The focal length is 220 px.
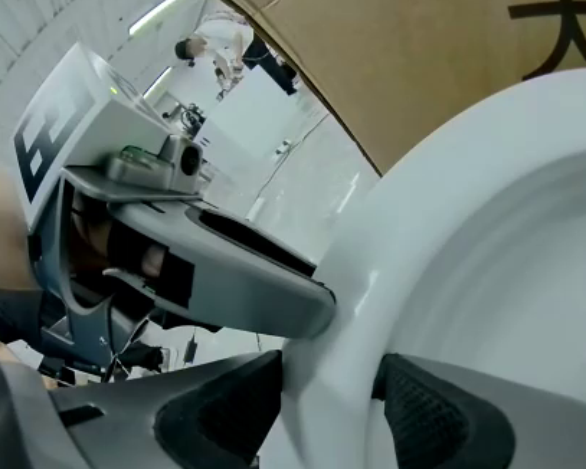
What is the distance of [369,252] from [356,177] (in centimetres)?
84.2

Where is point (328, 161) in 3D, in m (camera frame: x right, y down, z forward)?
(0.181, -0.384, 1.104)

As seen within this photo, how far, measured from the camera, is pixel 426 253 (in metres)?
0.087

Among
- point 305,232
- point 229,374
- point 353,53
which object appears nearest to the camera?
point 229,374

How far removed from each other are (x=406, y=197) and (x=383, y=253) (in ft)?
0.096

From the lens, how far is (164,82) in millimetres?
4709

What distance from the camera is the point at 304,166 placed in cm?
128.6

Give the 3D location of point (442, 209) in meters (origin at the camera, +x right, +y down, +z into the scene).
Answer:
(0.067, -0.012, 0.084)

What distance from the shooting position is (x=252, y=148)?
202.1 cm

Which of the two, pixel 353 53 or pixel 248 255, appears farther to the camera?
pixel 353 53

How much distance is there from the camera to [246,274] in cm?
8.0

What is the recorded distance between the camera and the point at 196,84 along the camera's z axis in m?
4.951

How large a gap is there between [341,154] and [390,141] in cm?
85.2

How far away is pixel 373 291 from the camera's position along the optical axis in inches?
3.56

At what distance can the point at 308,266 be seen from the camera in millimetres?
131

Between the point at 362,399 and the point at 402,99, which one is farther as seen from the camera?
the point at 402,99

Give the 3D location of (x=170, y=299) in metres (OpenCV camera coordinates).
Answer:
(-0.049, 0.025, 0.081)

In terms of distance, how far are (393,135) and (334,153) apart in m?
0.925

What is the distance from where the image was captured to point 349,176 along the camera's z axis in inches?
35.85

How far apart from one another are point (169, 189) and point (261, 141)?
2.121 meters

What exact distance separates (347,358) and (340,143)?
1.213 m

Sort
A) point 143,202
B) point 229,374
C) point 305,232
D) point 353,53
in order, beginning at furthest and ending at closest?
1. point 305,232
2. point 353,53
3. point 143,202
4. point 229,374

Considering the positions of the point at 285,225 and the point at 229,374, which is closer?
the point at 229,374
